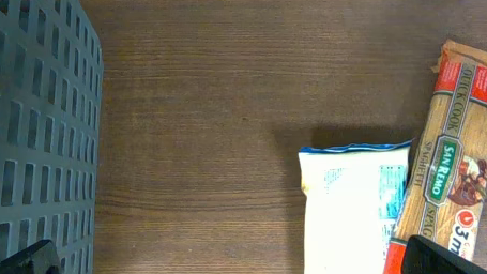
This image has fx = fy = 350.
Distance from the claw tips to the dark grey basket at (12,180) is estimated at 18.5 centimetres.
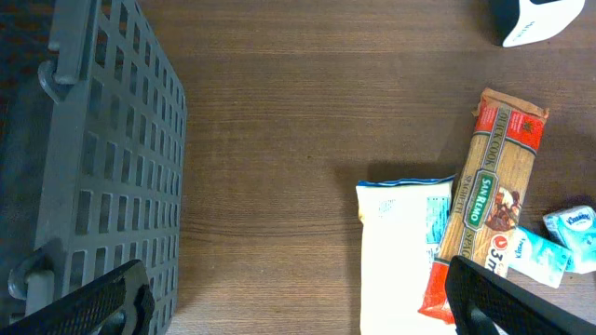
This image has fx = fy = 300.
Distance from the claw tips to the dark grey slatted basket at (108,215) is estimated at 16.9 centimetres.
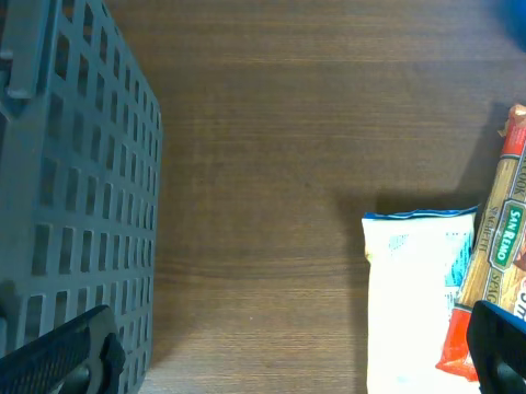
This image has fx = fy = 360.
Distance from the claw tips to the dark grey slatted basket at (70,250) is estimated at 16.9 centimetres.
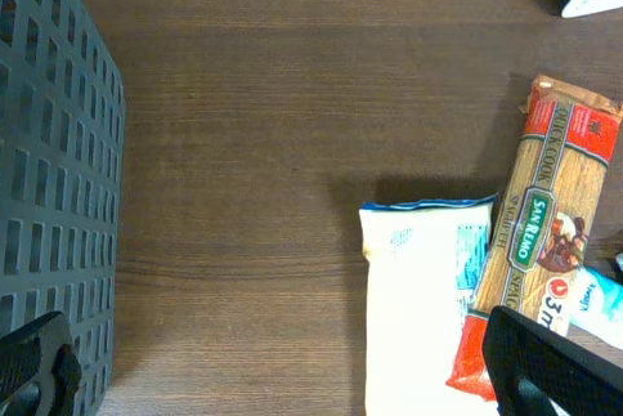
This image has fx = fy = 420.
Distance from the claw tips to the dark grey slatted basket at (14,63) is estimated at 18.4 centimetres.
